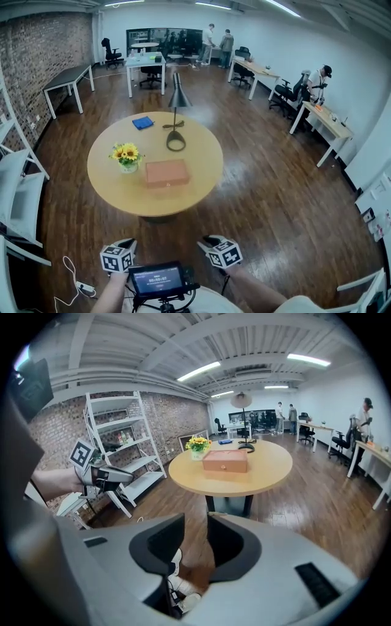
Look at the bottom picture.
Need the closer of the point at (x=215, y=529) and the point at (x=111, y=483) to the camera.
Of the point at (x=215, y=529) and the point at (x=111, y=483), the shallower in depth is the point at (x=215, y=529).
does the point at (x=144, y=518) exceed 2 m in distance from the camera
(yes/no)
no
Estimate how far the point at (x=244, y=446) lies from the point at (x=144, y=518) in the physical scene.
From the point at (x=144, y=518) to the point at (x=244, y=446) it is 1.635 m.
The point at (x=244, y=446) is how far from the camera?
In this image, the depth of the point at (x=244, y=446) is roughly 0.752 m.
